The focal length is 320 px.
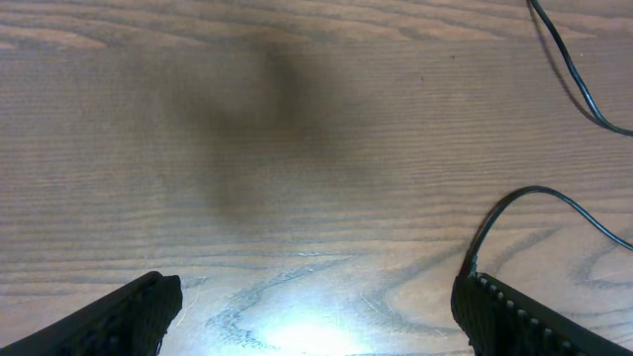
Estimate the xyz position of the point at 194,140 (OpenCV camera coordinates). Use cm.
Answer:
(-9.6, -2.8, 24.6)

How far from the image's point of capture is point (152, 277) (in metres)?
0.09

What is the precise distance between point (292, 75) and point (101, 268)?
20.2cm

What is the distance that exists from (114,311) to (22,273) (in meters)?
0.21

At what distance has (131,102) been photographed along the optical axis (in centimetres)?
24.2

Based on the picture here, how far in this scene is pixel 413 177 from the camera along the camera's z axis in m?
0.27

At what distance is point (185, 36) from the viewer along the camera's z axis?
0.26 meters

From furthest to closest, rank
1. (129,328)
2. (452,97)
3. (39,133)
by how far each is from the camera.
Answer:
(452,97), (39,133), (129,328)

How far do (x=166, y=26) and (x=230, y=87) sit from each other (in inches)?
2.78

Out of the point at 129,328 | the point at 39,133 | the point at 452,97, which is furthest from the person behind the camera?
the point at 452,97

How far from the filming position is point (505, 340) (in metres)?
0.08

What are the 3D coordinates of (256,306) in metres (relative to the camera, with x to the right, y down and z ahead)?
(-0.046, 0.095, 0.238)

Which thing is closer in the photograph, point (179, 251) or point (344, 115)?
point (179, 251)

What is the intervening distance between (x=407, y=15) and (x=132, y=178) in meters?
0.27

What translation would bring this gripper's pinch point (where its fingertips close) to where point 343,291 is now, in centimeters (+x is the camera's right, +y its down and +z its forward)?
(2.0, 5.4, 15.4)

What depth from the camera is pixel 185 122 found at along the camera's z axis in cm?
24.6

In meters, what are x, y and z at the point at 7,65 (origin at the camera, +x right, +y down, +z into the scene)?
(-0.226, -0.081, 0.231)

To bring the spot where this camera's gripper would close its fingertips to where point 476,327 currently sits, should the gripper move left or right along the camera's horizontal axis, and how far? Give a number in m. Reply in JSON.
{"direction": "right", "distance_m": 0.047}

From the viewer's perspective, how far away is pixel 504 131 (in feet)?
0.95

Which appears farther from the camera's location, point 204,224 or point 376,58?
point 376,58

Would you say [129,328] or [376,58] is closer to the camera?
[129,328]

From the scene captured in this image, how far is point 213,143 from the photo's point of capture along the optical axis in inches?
9.75

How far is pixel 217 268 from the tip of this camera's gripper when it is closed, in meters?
0.16

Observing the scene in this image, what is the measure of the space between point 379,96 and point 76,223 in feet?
0.82

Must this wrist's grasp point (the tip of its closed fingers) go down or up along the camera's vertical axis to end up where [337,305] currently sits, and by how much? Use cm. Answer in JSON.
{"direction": "down", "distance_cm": 6.4}

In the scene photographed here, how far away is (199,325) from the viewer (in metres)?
0.23

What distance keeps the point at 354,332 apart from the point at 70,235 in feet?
0.71
